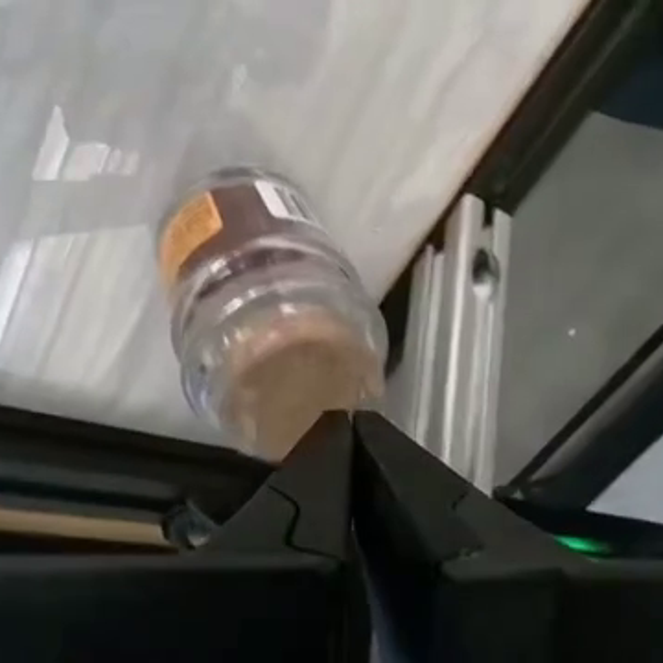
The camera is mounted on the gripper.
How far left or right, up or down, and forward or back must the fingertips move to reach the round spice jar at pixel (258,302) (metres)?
left by 0.018 m, up by 0.024 m, forward by 0.007 m
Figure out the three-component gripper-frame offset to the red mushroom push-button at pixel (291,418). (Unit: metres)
This photo doesn't show any red mushroom push-button.
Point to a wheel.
I don't see any wheel in this image.
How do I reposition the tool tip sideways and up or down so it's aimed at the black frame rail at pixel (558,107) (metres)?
right by 0.058 m, up by 0.059 m
